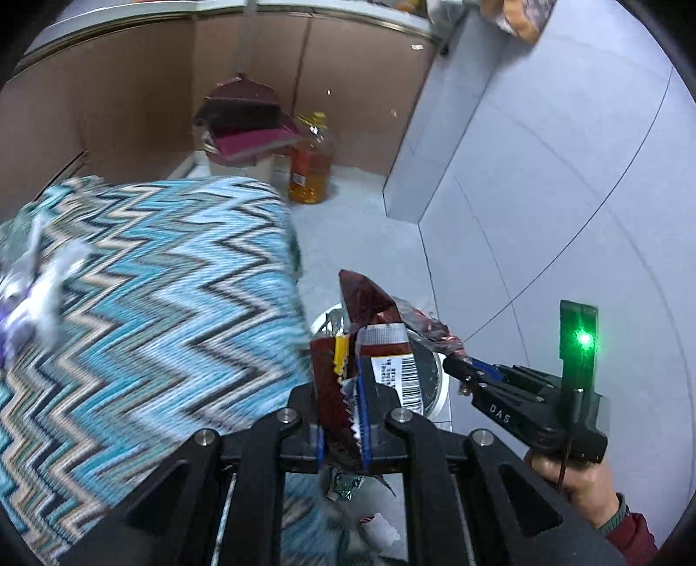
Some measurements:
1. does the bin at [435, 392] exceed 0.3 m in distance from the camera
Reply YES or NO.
YES
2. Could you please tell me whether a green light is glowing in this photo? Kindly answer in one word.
Yes
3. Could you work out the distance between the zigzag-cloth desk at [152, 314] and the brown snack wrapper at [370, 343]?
0.154 m
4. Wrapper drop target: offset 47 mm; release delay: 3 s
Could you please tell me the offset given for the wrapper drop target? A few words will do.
47 mm
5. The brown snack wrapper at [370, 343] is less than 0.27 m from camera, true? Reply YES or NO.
YES
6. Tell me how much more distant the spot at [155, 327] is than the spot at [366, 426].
0.076 m
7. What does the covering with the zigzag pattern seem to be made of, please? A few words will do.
Woven or knitted fabric
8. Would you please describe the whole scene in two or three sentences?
A black gripper in the foreground holds a dark reddish-brown wrapper over a round, white-rimmed bin on the floor. On the left is a surface covered with a blue, black and cream zigzag cloth, and on the right a hand holds another black device beside a pale wall. Brown panels, a dustpan and a bottle of amber liquid can be seen in the background.
